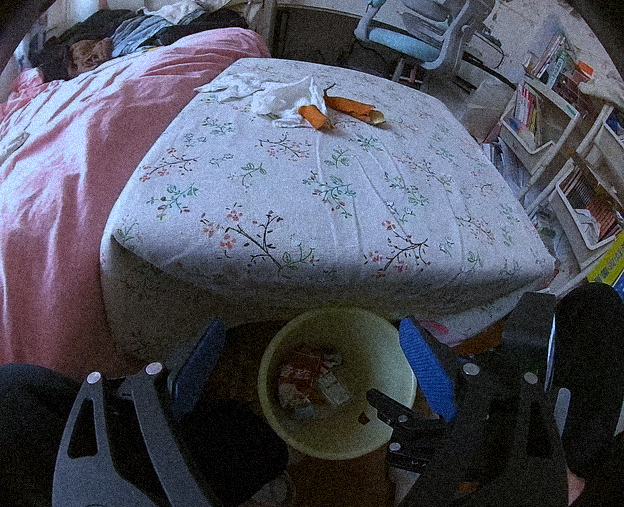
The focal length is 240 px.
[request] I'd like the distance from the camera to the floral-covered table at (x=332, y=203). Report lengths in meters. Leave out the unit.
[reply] 0.189
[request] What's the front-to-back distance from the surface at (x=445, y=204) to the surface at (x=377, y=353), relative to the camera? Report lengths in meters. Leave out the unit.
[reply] 0.156
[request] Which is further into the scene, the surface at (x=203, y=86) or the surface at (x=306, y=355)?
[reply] surface at (x=306, y=355)
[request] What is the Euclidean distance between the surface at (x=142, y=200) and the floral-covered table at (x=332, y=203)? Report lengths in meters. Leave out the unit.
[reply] 0.158
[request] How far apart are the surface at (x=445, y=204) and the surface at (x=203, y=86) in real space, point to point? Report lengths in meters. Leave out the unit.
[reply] 0.378
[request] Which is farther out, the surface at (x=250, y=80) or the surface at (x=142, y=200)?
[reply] surface at (x=250, y=80)
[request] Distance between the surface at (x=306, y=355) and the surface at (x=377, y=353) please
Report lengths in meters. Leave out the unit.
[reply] 0.147
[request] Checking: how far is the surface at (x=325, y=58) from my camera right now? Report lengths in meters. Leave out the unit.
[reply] 1.207
